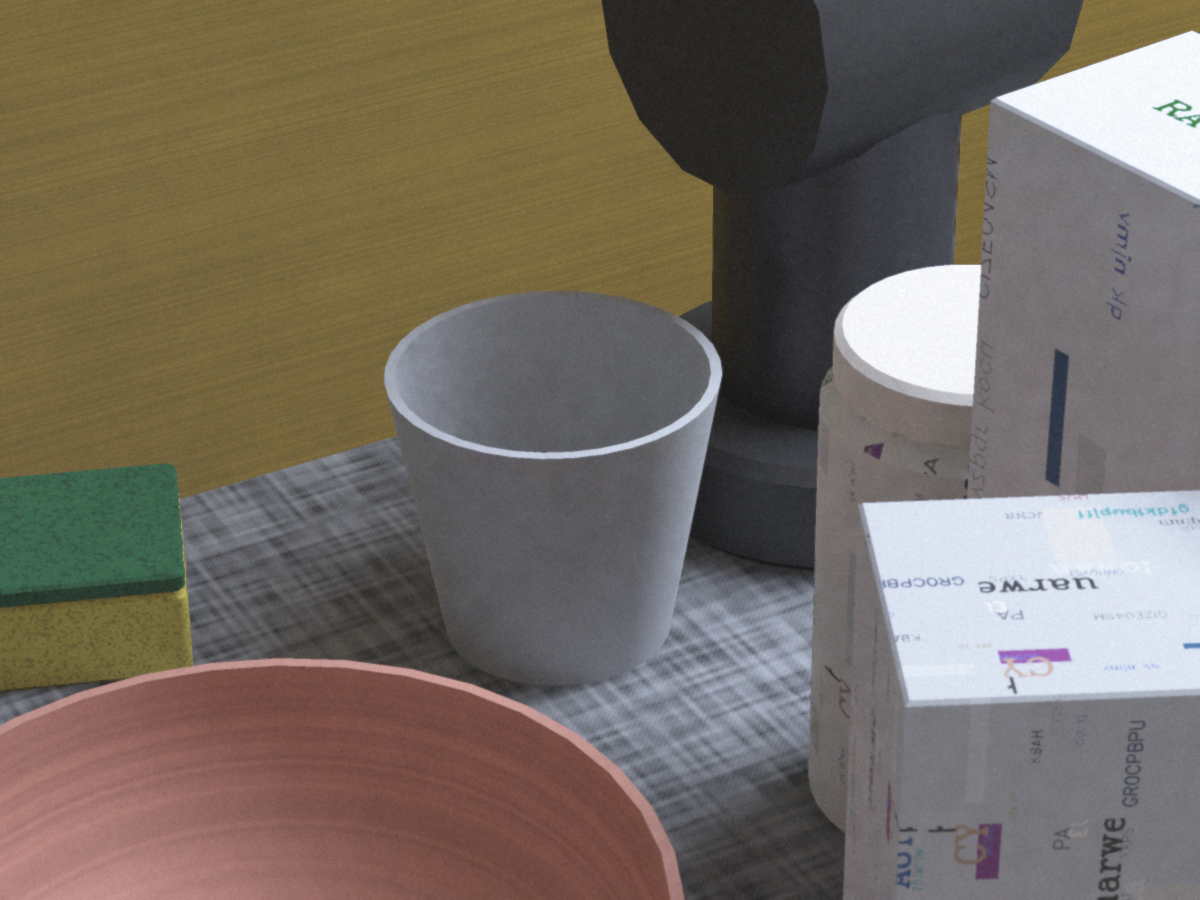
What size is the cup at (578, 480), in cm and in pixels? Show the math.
True size ~ 11.1 cm
Edge pixels: (532, 292), (626, 670)
Apparent size = sqrt((626 - 532)**2 + (670 - 292)**2) = 390 px
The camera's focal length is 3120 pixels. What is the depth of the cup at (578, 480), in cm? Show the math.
Depth = focal length * true size / apparent size = 3120 * 11.1 / 390 = 88.8 cm
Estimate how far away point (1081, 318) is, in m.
0.646
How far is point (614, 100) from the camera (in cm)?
124.6
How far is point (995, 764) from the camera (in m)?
0.541
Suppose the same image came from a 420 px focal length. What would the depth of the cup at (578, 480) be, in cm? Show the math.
Depth = focal length * true size / apparent size = 420 * 11.1 / 390 = 12.0 cm
